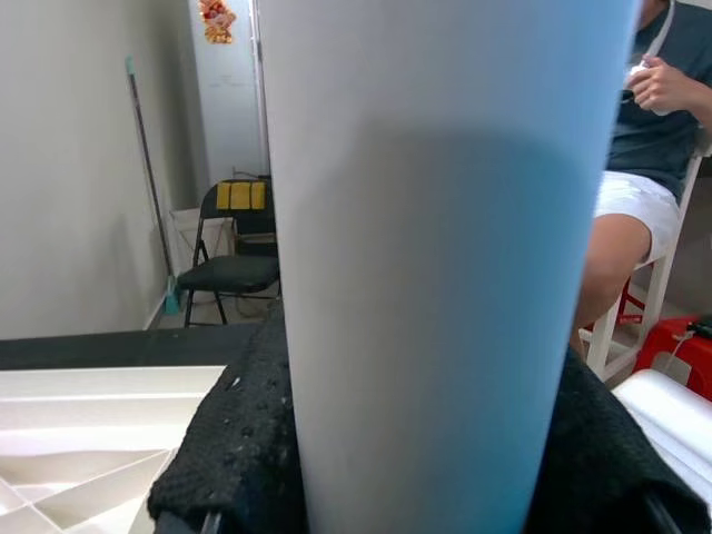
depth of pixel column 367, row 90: 48 mm
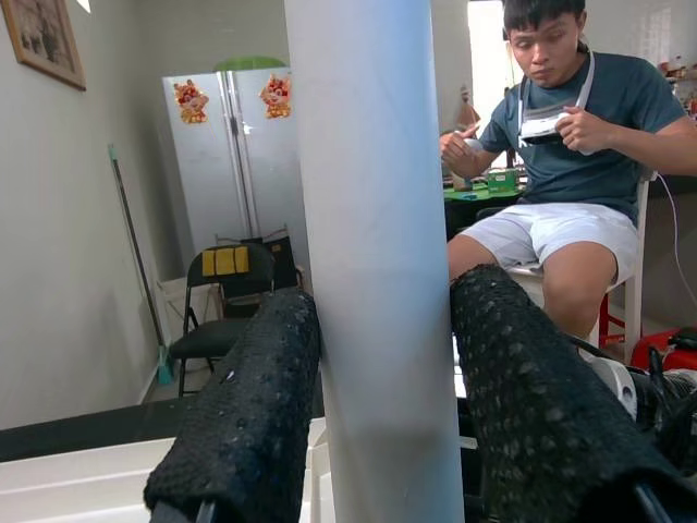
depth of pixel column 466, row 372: 83 mm
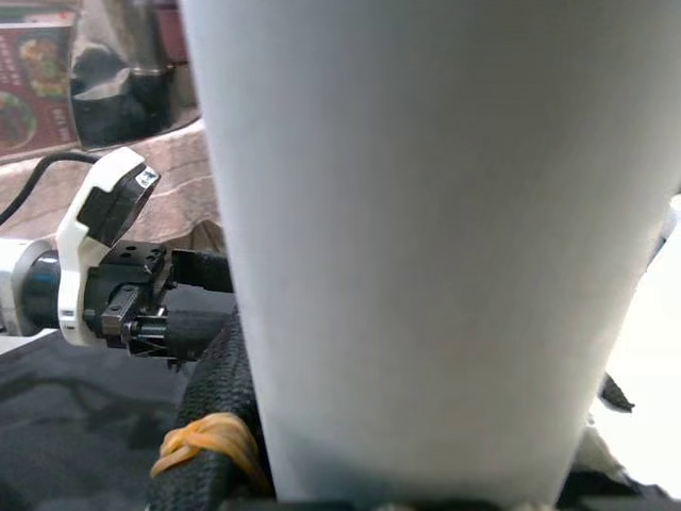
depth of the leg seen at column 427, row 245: 43 mm
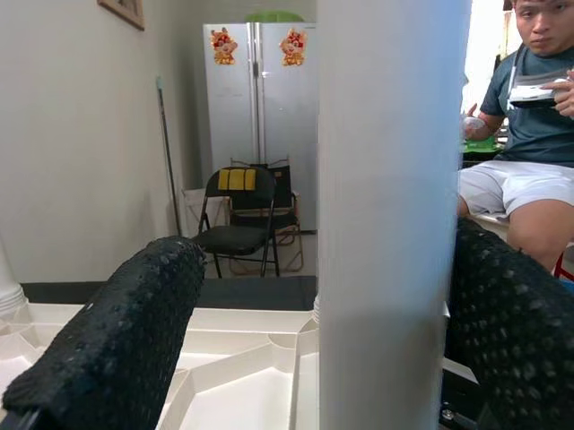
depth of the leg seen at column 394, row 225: 72 mm
